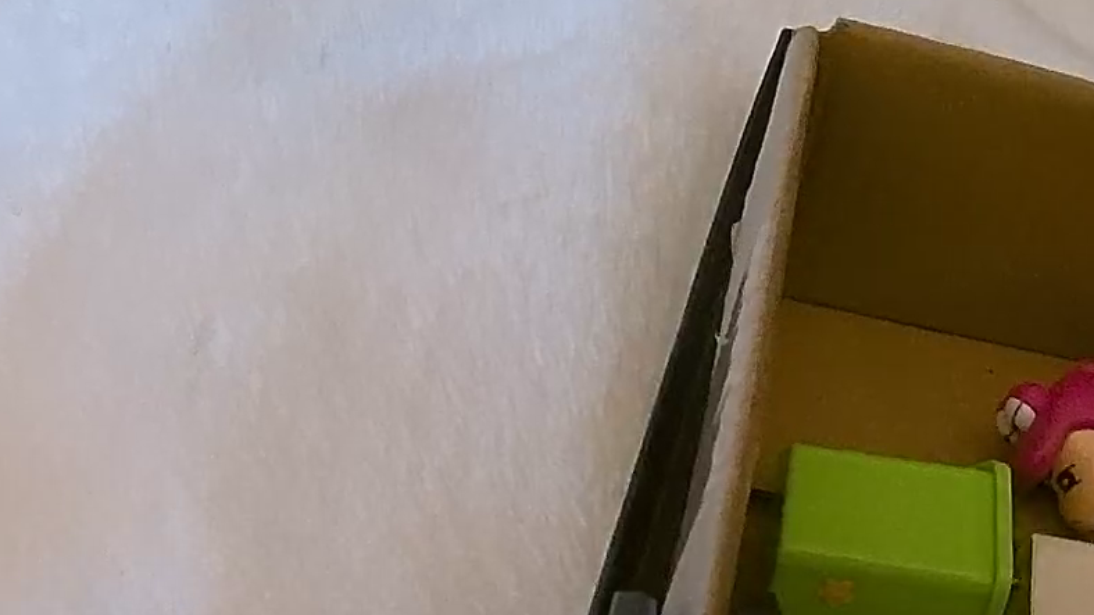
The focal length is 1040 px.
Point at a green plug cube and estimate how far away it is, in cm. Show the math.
Pixel: (890, 551)
Opposite edges: (778, 548), (1011, 581)
Span in pixels = √((1011 - 778)² + (581 - 548)²) = 235 px
Physical span ≈ 4.8 cm
Depth = focal length × physical span / span in pixels = 1040 × 4.8 / 235 = 21.2 cm
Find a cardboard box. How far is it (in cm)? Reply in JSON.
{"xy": [953, 225], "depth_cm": 26.7}
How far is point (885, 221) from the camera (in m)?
0.271
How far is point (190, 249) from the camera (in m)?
0.319
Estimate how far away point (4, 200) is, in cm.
33.2
